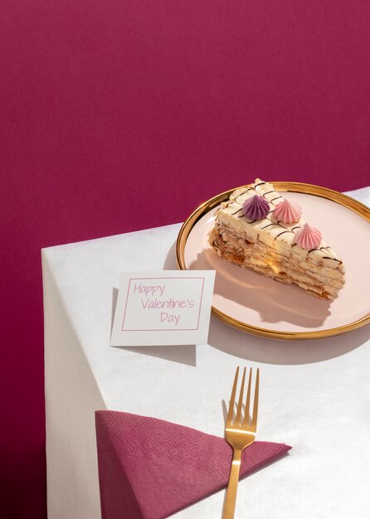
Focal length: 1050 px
How long is it, the slice of cake?
[1] 6.3 centimeters
[2] 12.0 centimeters
[3] 22.9 centimeters
[4] 3.3 centimeters
2

Is the slice of cake more than 15 centimeters wide, edge to edge?
[1] Yes
[2] No
2

the golden fork how wide
2.1 centimeters

